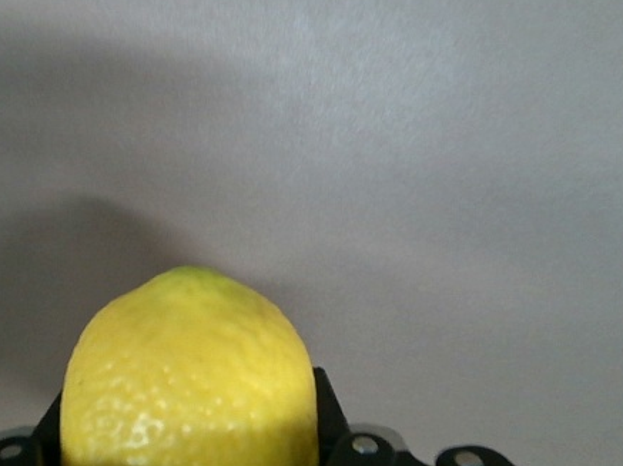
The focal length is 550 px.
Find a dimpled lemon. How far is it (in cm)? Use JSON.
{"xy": [187, 411], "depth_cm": 10.9}
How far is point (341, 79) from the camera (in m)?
0.191
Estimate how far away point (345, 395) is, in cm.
21.5
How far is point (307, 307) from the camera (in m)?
0.206
